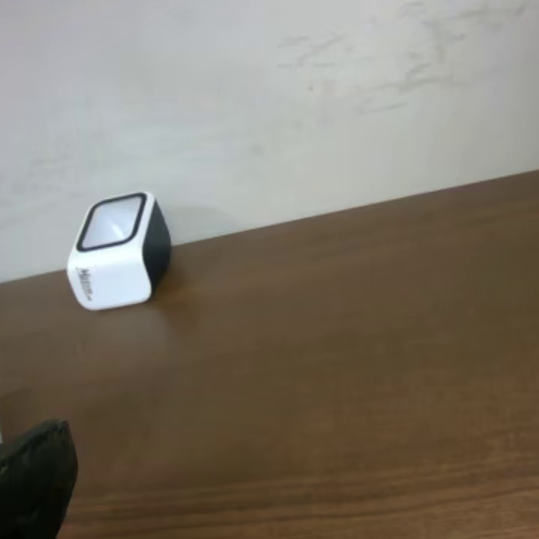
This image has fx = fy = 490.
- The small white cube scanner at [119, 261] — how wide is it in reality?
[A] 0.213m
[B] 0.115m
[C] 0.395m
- [B]
